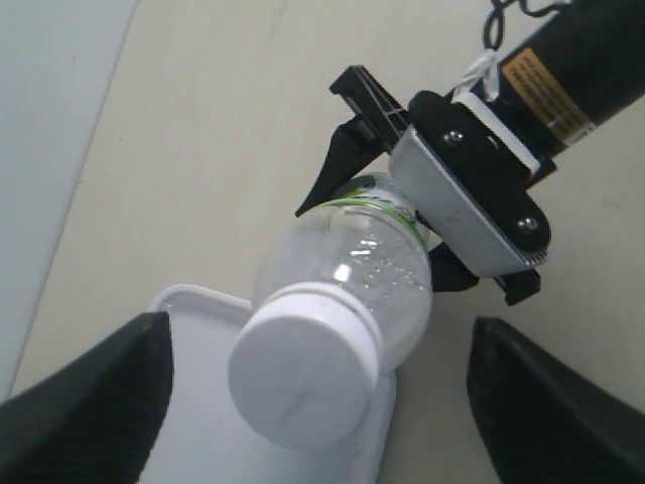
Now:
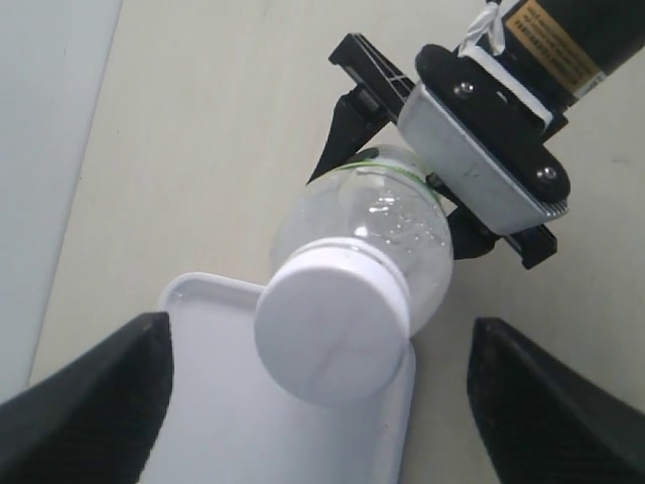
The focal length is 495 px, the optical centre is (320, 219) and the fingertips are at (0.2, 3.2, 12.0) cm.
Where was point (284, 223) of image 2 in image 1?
[269, 257]
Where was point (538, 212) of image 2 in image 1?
[517, 260]
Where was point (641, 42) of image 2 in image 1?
[631, 98]
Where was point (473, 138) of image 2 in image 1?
[458, 185]
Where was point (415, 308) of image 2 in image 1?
[389, 350]
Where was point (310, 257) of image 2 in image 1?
[287, 304]
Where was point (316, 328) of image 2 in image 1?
[287, 376]
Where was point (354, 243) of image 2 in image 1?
[331, 290]
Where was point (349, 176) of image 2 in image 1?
[337, 214]
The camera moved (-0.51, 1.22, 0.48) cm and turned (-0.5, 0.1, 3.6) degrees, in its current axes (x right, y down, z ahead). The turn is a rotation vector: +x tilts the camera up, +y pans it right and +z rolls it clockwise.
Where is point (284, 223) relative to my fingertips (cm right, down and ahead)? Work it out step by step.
Same point in image 1: (269, 257)
Lens distortion: small
Without the rotation = (269, 257) rotated by (0.5, -0.1, -3.6) degrees = (271, 256)
Shift in y = 256 - 223 = 33 px
Pixels from centre = 256 - 219 = 37 px
Depth = (focal length * move down - pixels from centre * move ahead) / shift = (495 * 1.22 - 37 * 0.48) / 33 = (603.9 - 17.76) / 33 = 586.14 / 33 = 17.8 cm
Right of the camera = (x - centre x) * depth / focal length = (284 - 320) * 17.8 / 495 = -1.3 cm
Down from the camera = (y - centre y) * depth / focal length = (223 - 219) * 17.8 / 495 = 0.1 cm
From the fingertips = (right, down, depth) - fingertips = (-1.3, 0.1, 17.8) - (0.2, 3.2, 12.0) = (-1.5, -3.1, 5.8) cm
Would the fingertips close on that exact spot? no
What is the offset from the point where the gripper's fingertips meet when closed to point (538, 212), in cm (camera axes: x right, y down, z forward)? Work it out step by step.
Same point in image 1: (517, 260)
Lens distortion: small
Without the rotation = (517, 260) rotated by (0.5, -0.1, -3.6) degrees = (518, 243)
Shift in y = 243 - 212 = 31 px
Pixels from centre = 243 - 219 = 24 px
Depth = (focal length * move down - pixels from centre * move ahead) / shift = (495 * 1.22 - 24 * 0.48) / 31 = (603.9 - 11.52) / 31 = 592.38 / 31 = 19.1 cm
Right of the camera = (x - centre x) * depth / focal length = (538 - 320) * 19.1 / 495 = 8.4 cm
Down from the camera = (y - centre y) * depth / focal length = (212 - 219) * 19.1 / 495 = -0.3 cm
From the fingertips = (right, down, depth) - fingertips = (8.4, -0.3, 19.1) - (0.2, 3.2, 12.0) = (8.2, -3.5, 7.1) cm
Would the fingertips close on that exact spot? no
